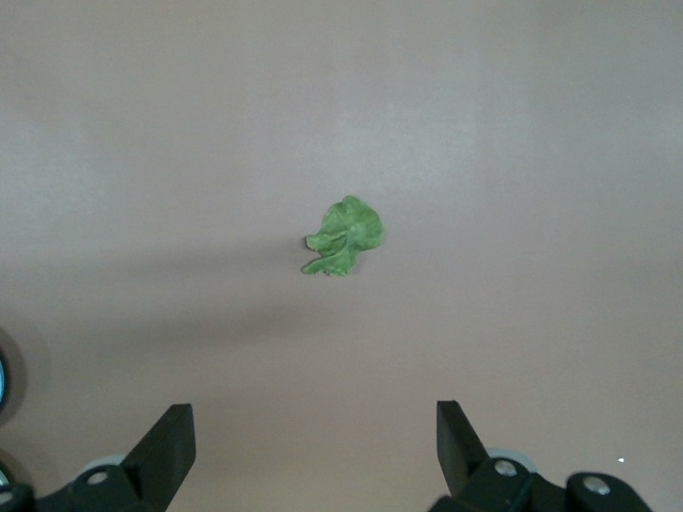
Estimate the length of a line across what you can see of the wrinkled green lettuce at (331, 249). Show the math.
Real span ≈ 13.1 cm
Edges: (308, 273), (372, 209)
Span in the image = √((372 - 308)² + (273 - 209)²) = 91 px
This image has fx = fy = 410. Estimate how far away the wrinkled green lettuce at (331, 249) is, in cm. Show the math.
Depth = focal length · real span / span in the image = 410 · 13.1 / 91 = 59.0 cm
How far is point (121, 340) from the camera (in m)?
0.602
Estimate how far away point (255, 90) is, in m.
0.557
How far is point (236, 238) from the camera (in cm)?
58.6
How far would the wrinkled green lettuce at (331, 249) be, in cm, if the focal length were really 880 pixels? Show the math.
Depth = focal length · real span / span in the image = 880 · 13.1 / 91 = 126.7 cm
